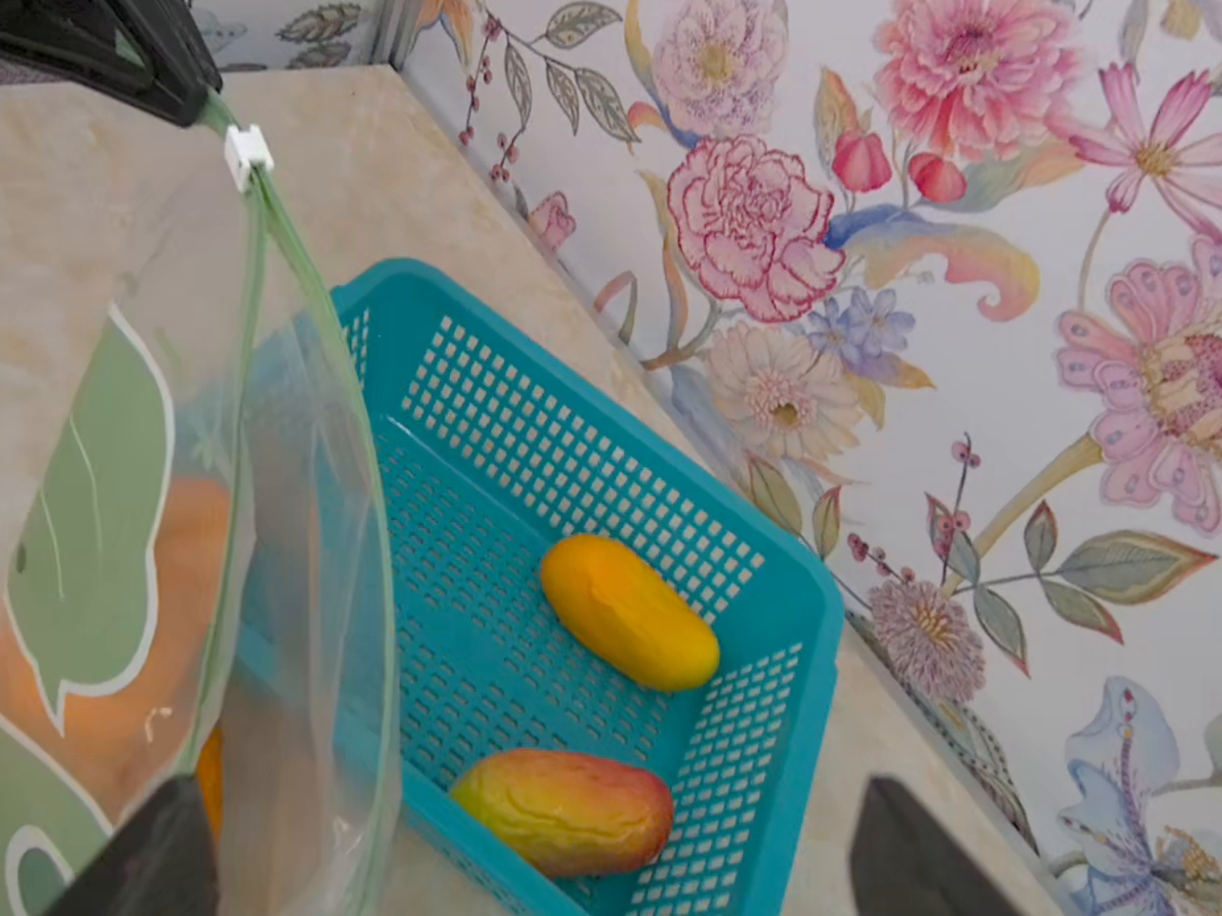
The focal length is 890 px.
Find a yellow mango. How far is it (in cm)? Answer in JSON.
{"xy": [616, 603], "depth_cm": 53.2}
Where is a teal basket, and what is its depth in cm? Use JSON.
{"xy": [511, 454], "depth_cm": 59.0}
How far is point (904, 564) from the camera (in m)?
0.65
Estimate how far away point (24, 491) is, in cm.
49.1
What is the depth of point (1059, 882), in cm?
61.9
